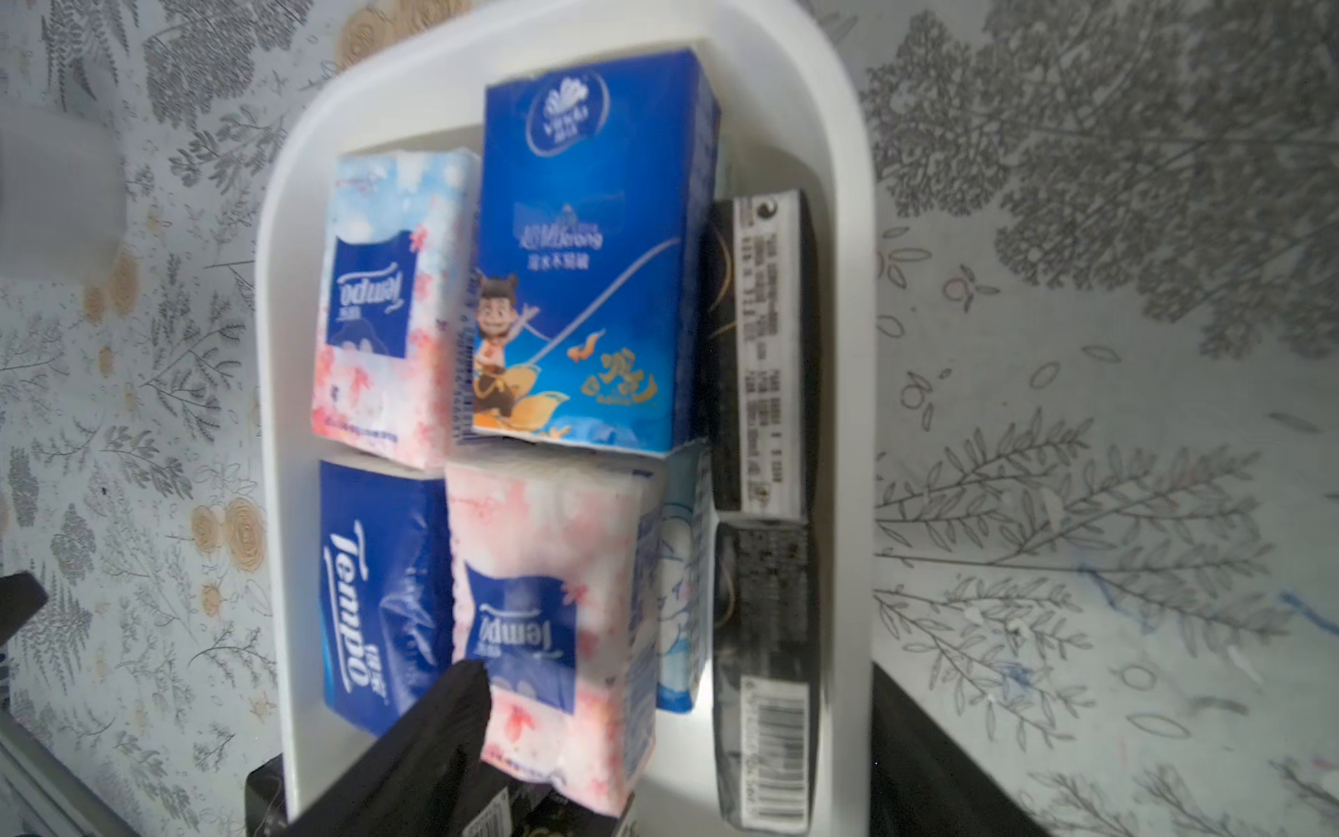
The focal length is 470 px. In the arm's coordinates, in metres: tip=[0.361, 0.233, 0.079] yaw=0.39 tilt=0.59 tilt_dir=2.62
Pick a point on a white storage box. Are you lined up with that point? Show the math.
White storage box: at (406, 100)
Spot straight below the gripper: (738, 584)
Error right in the picture ~ -0.072 m
Error up in the picture ~ 0.126 m
Picture right, in the arm's axes = (cos(yaw), sin(yaw)) = (cos(0.39), sin(0.39)) = (0.925, 0.380)
Picture up, in the arm's axes = (-sin(yaw), cos(yaw)) = (-0.380, 0.925)
Move = error right * picture right + error up * picture up = -0.072 * (0.925, 0.380) + 0.126 * (-0.380, 0.925) = (-0.114, 0.089) m
Target = tip + move = (0.361, 0.233) + (-0.114, 0.089) = (0.247, 0.322) m
Length of the move = sqrt((-0.114)**2 + 0.089**2) = 0.145 m
Lined up (within 0.02 m)? 0.145 >= 0.02, so no
